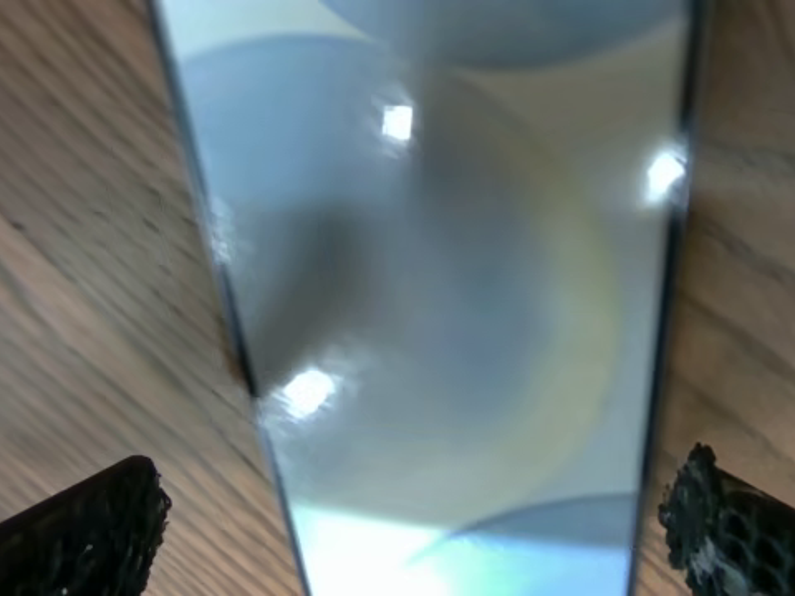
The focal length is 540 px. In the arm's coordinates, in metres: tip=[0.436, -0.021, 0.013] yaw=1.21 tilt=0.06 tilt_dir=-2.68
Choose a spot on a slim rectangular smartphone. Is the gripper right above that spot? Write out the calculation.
Slim rectangular smartphone: at (436, 141)
Going straight down, the gripper lands at: (424, 442)
Offset right in the picture ≈ 0.002 m
Offset up in the picture ≈ 0.057 m
Picture right, in the arm's axes = (cos(yaw), sin(yaw)) = (cos(1.21), sin(1.21)) = (0.353, 0.936)
Picture up, in the arm's axes = (-sin(yaw), cos(yaw)) = (-0.936, 0.353)
Move = offset right · picture right + offset up · picture up = 0.002 · (0.353, 0.936) + 0.057 · (-0.936, 0.353) = (-0.053, 0.022) m
Target = tip + move = (0.436, -0.021) + (-0.053, 0.022) = (0.383, 0.001) m
Length of the move = √((-0.053)² + 0.022²) = 0.057 m
Lined up (within 0.02 m)? 0.057 ≥ 0.02, so no
